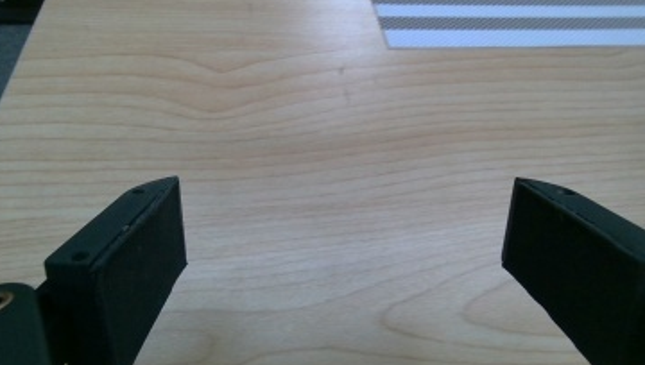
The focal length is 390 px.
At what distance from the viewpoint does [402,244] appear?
0.146 m

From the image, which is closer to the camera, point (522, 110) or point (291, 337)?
point (291, 337)

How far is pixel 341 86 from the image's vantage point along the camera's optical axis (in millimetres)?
185

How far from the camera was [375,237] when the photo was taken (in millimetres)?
146

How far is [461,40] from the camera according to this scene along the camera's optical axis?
0.210 meters

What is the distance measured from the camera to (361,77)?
0.189 m

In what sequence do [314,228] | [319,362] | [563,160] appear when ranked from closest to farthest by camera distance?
[319,362] < [314,228] < [563,160]

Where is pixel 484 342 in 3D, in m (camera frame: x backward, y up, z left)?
(-0.130, -0.053, -0.053)

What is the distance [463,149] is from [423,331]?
0.269 ft

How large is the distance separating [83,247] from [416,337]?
10.4 centimetres

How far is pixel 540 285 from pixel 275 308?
0.079 meters

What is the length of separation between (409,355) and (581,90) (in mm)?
164

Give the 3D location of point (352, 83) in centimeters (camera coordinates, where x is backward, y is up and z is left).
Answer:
(-18.6, 4.8, -1.4)

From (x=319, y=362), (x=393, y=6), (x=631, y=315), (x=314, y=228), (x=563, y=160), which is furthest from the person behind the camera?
(x=393, y=6)

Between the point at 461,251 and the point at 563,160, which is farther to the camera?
the point at 563,160

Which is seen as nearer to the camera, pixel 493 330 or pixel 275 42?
pixel 493 330

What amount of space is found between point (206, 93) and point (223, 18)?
2.10 inches

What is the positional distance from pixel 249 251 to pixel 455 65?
5.58 inches

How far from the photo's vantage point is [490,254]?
0.147 metres

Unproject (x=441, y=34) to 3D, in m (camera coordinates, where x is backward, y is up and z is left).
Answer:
(-0.211, 0.080, -0.065)

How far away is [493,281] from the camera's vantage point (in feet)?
0.464

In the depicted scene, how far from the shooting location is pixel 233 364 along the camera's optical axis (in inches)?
4.66

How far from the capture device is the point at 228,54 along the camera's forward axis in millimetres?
187
